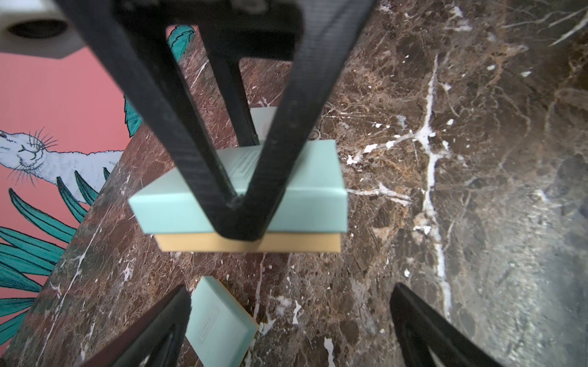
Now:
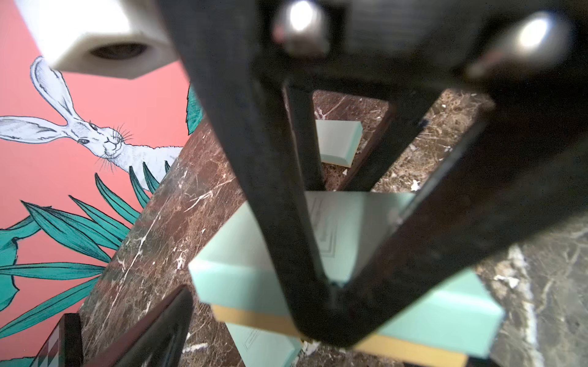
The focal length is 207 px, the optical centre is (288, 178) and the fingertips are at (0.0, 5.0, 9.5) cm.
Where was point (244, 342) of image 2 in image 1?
[199, 337]
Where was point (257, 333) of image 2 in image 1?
[210, 324]
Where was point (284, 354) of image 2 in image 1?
[238, 337]
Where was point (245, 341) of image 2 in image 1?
[199, 336]
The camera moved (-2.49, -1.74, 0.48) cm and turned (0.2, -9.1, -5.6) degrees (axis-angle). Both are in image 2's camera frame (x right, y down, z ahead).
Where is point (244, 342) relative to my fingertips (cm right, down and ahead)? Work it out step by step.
Same point in image 1: (199, 337)
Lens distortion: small
With the camera's turn undone = (199, 337) rotated by (-0.2, 9.1, 5.6) degrees = (222, 322)
Shift in x = 222 - 244 = -22 px
Pixels from centre = 222 - 288 = -66 px
Depth = (focal length × move right - pixels from centre × move ahead) / shift = (207 × (-2.49) - (-66) × 0.48) / (-22) = (-515.43 - (-31.68)) / (-22) = -483.75 / (-22) = 22.0 cm
Right of the camera ≈ -4.7 cm
Down from the camera ≈ 16.4 cm
Offset = (right, down, depth) - fingertips = (-4.7, 16.4, 22.0) - (0.0, 5.0, 9.5) = (-4.7, 11.4, 12.5) cm
Between the fingers? no
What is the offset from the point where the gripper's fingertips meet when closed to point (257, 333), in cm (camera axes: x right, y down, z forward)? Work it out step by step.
Same point in image 1: (210, 324)
Lens distortion: small
With the camera's turn undone = (210, 324) rotated by (-0.2, 9.1, 5.6) degrees = (233, 311)
Shift in x = 233 - 257 = -24 px
Pixels from centre = 233 - 288 = -55 px
Depth = (focal length × move right - pixels from centre × move ahead) / shift = (207 × (-2.49) - (-55) × 0.48) / (-24) = (-515.43 - (-26.4)) / (-24) = -489.03 / (-24) = 20.4 cm
Right of the camera ≈ -3.1 cm
Down from the camera ≈ 14.5 cm
Offset = (right, down, depth) - fingertips = (-3.1, 14.5, 20.4) - (0.0, 5.0, 9.5) = (-3.1, 9.5, 10.9) cm
Between the fingers? no
